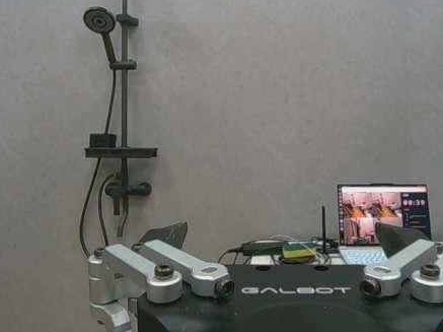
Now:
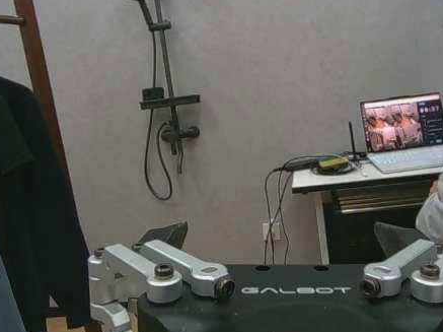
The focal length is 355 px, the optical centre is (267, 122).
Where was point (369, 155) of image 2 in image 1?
[341, 248]
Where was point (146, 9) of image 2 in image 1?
[109, 44]
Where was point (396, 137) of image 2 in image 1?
[374, 232]
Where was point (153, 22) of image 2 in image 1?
[116, 60]
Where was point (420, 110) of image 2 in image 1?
[403, 202]
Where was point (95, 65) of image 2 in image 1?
[42, 97]
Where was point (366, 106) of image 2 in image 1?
[344, 189]
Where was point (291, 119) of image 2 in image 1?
[258, 190]
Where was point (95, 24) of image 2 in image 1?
[50, 52]
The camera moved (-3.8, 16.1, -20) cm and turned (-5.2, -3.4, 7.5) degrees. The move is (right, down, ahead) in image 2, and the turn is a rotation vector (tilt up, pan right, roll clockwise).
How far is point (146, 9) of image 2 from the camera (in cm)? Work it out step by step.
Match in image 1: (109, 44)
Lens distortion: small
With the camera's turn undone = (109, 44) rotated by (5.2, 3.4, -7.5) degrees = (120, 32)
Disparity in x = 120 - 146 = -26 px
Pixels from centre = 120 - 267 = -147 px
Depth = (focal length * move right - pixels from centre * move ahead) / disparity = (355 * (-3.8) - (-147) * (-20)) / (-26) = (-1349 - 2940) / (-26) = -4289 / (-26) = 165.0 cm
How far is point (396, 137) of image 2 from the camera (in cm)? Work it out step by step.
Match in image 1: (374, 232)
Lens distortion: small
With the camera's turn undone = (374, 232) rotated by (5.2, 3.4, -7.5) degrees = (406, 183)
Disparity in y = 183 - 137 = 46 px
Pixels from centre = 183 - 122 = 61 px
Depth = (focal length * move down - pixels from centre * move ahead) / disparity = (355 * 16.1 - 61 * (-20)) / 46 = (5715.5 - (-1220)) / 46 = 6935.5 / 46 = 150.8 cm
